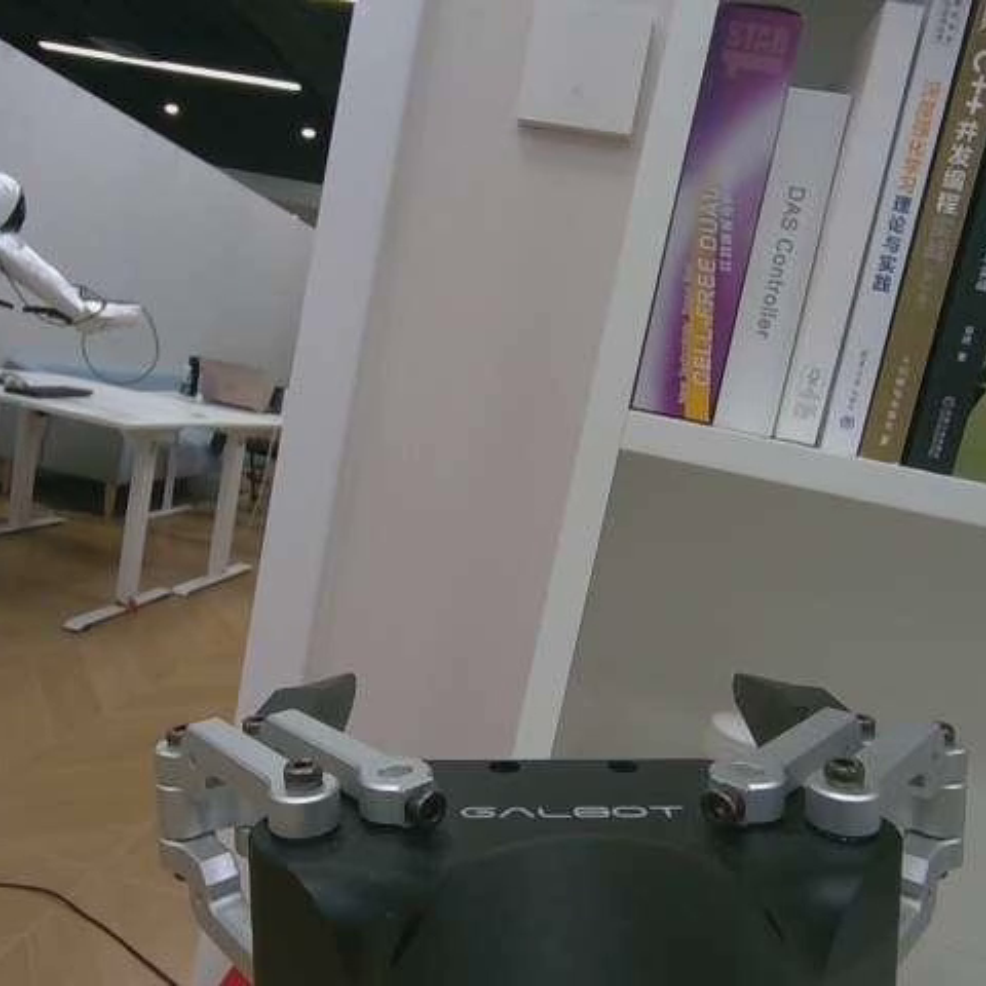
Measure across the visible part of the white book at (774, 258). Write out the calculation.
True span ≈ 3.0 cm
Opposite edges: (752, 253), (813, 267)
Span in the image = √((813 - 752)² + (267 - 253)²) = 63 px
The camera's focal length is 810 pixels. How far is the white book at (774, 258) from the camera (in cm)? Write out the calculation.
Depth = focal length · true span / span in the image = 810 · 3.0 / 63 = 38.6 cm
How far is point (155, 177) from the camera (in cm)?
469.2
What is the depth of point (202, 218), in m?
5.15
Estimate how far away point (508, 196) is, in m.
0.60
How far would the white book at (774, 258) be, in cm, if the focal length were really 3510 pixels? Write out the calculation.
Depth = focal length · true span / span in the image = 3510 · 3.0 / 63 = 167.1 cm
